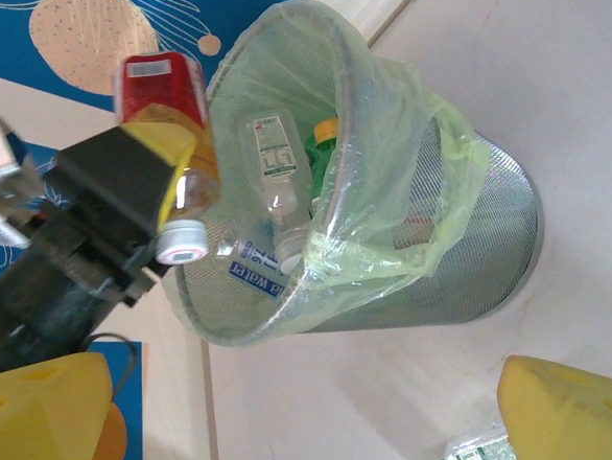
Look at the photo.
(1) What is the depth separation between pixel <81, 312> and the loose bag located at <426, 134>, the farther of the two? Roughly is fine.
Solution: 7 cm.
(2) Find the real distance, not the image one, between the loose bag located at <426, 134> and the bin located at <478, 259>. Roughly is fine.
Solution: 13 cm.
(3) I want to know how far the bin located at <478, 259> is from the camera. Roughly is fine.
Solution: 34 cm.
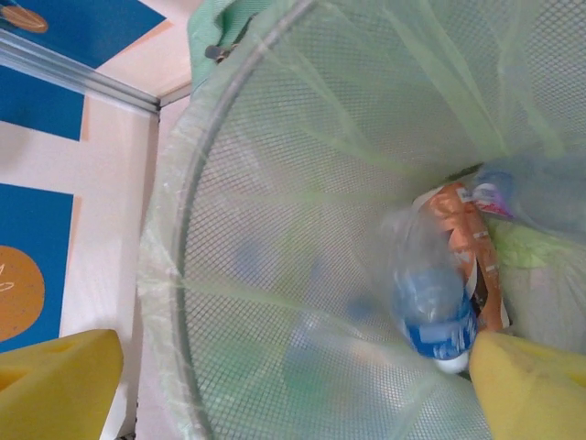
(4) Find the real distance, not the image one, between the blue label located at <430, 313> and pixel <388, 226>. Roughly is fine.
Solution: 9 cm.
(5) I want to know how far the blue label located at <430, 313> is from the camera. Roughly is fine.
Solution: 31 cm.
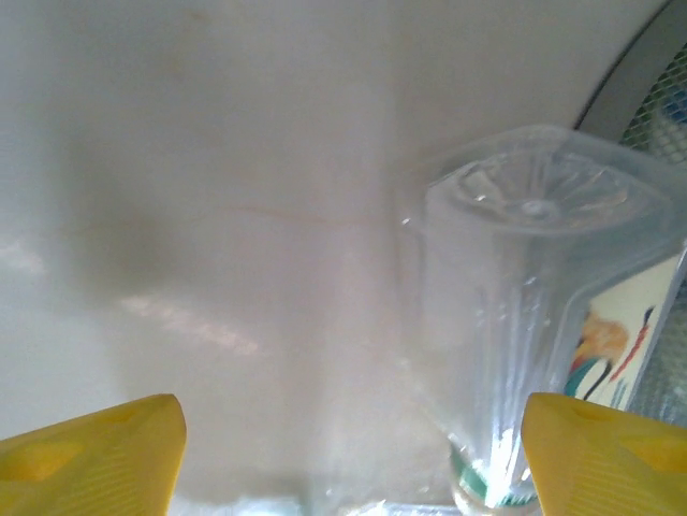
(6) Find the real distance, not the image one, between pixel <267, 224> and pixel <519, 469>. Roughly is fine.
Solution: 10 cm.
(7) I want to know how far pixel <627, 275> is from the camera. Roughly is fine.
Solution: 9 cm.
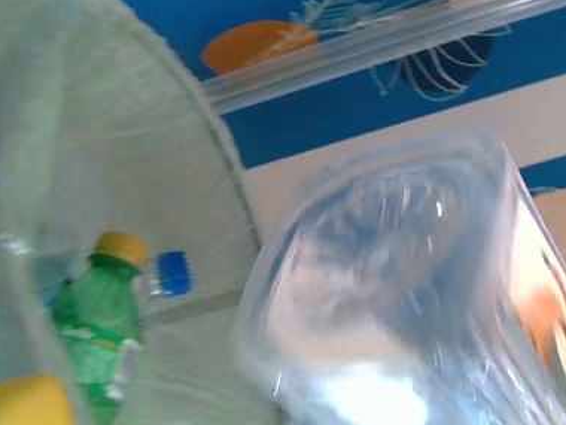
(8) Find the real distance, not the image one, between the green bottle located at <100, 328> and pixel <200, 213>. Roughly is fine.
Solution: 11 cm.
(9) I want to know how far the blue cap located at <172, 272> is from the camera. Roughly is fine.
Solution: 41 cm.
